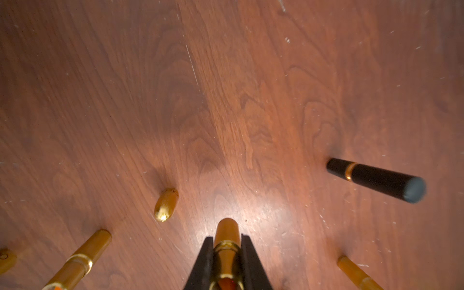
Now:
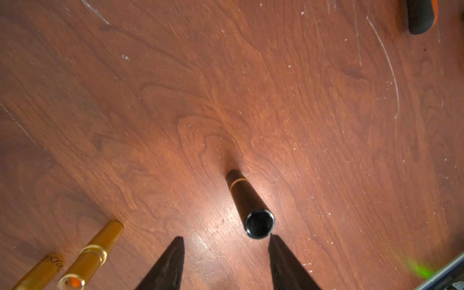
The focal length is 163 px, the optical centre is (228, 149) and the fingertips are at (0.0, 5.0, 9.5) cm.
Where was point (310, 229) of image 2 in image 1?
[375, 233]
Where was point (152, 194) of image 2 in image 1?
[267, 159]
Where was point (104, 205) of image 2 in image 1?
[228, 157]
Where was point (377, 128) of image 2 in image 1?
[448, 157]
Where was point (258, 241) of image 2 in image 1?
[334, 229]
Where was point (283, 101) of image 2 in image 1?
[386, 112]
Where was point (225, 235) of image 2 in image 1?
[310, 215]
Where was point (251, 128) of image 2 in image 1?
[357, 126]
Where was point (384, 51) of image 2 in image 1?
out of view
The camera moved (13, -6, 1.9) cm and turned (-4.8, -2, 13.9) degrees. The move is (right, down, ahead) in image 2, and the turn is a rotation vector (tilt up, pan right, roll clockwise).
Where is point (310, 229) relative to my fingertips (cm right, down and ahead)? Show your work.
In image 1: (375, 233)
Lens distortion: small
With the camera's turn undone = (375, 233) rotated by (4.8, 2, -13.9) degrees = (396, 181)
Disparity in x = 396 − 310 = 86 px
Pixels from centre = 396 − 228 = 168 px
Depth = (focal length × move right − pixels from centre × move ahead) / disparity = (163 × 13 − 168 × 1.9) / 86 = (2119 − 319.2) / 86 = 1799.8 / 86 = 20.9 cm
Right of the camera ≈ 10.5 cm
Down from the camera ≈ 9.7 cm
Offset = (right, down, depth) − fingertips = (10.5, 9.7, 20.9) − (0.0, 5.0, 9.5) = (10.5, 4.7, 11.4) cm
Between the fingers? no
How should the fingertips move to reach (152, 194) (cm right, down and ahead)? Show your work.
In image 1: (267, 159)
Lens distortion: small
With the camera's turn undone = (267, 159) rotated by (4.8, 2, -13.9) degrees = (273, 135)
Disparity in x = 273 − 152 = 121 px
Pixels from centre = 273 − 228 = 45 px
Depth = (focal length × move right − pixels from centre × move ahead) / disparity = (163 × 13 − 45 × 1.9) / 121 = (2119 − 85.5) / 121 = 2033.5 / 121 = 16.8 cm
Right of the camera ≈ -7.8 cm
Down from the camera ≈ 4.4 cm
Offset = (right, down, depth) − fingertips = (-7.8, 4.4, 16.8) − (0.0, 5.0, 9.5) = (-7.8, -0.6, 7.3) cm
Between the fingers? no
